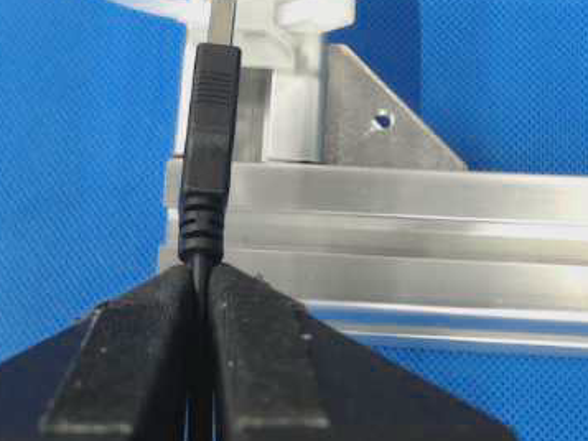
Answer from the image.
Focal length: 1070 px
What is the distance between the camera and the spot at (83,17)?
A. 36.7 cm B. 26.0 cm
B
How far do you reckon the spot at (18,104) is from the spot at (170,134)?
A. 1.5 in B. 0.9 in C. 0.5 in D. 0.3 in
A
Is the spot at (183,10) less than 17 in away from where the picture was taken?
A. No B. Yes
B
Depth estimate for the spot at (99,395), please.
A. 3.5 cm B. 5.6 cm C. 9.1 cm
C
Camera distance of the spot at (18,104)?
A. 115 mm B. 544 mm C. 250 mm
C
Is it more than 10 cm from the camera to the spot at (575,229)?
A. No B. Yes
B
